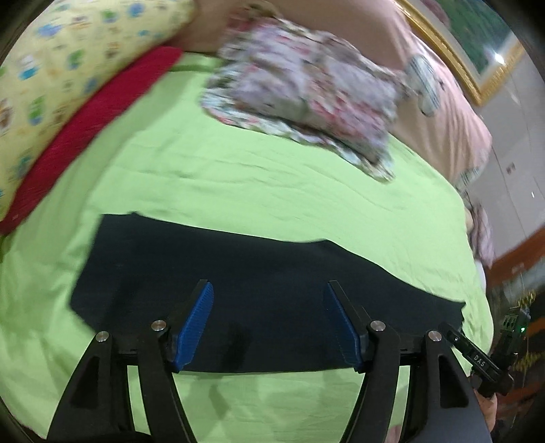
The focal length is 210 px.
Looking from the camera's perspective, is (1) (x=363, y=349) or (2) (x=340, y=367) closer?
(1) (x=363, y=349)

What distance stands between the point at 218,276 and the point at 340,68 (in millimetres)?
420

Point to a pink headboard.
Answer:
(453, 102)

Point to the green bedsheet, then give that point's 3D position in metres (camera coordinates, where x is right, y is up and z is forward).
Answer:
[259, 191], at (-0.014, 0.050, 0.280)

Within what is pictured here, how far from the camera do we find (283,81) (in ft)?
1.018

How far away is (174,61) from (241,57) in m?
0.138

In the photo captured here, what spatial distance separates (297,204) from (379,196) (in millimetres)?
233

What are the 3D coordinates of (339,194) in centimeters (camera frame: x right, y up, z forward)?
(12.2, 5.9, 34.8)

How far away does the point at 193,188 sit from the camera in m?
0.241

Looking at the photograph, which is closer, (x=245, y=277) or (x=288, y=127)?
(x=245, y=277)

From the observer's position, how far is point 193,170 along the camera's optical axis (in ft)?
0.825

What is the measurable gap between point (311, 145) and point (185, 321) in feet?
1.235

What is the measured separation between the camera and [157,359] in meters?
0.052

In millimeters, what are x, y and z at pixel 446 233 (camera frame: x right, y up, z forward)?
(550, -16, 479)

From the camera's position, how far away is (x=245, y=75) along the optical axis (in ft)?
1.025

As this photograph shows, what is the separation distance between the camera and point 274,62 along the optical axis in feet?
0.964

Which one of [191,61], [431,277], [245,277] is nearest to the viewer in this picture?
[245,277]

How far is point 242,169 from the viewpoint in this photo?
285 millimetres

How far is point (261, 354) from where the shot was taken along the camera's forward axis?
17.5 centimetres
